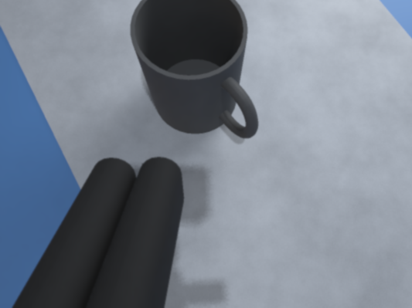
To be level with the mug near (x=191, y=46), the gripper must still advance 9.9 inches.
